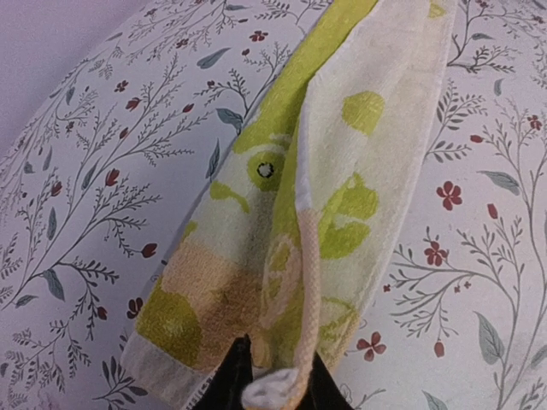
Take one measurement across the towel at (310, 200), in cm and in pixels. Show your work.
True span: about 10.5 cm
Edge pixels: (228, 157), (393, 245)
Span in pixels = sqrt((393 - 228)^2 + (245 - 157)^2) = 187 px
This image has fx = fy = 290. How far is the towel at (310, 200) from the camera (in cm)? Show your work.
Distance = focal length * true span / span in pixels = 290 * 10.5 / 187 = 16.3 cm
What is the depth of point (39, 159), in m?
0.244
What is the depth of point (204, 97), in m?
0.212
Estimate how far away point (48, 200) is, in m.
0.216
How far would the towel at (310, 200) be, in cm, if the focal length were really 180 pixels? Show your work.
Distance = focal length * true span / span in pixels = 180 * 10.5 / 187 = 10.1 cm
